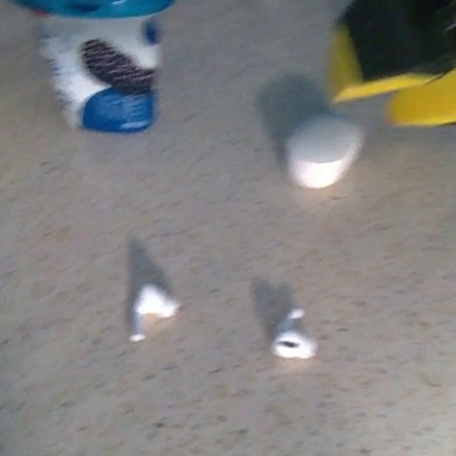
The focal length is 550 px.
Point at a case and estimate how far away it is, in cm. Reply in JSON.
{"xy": [325, 150], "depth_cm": 35.1}
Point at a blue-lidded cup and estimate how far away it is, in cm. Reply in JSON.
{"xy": [91, 44], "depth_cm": 32.6}
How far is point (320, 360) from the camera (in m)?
0.284
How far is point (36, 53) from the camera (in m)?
0.448
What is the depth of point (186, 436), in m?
0.255
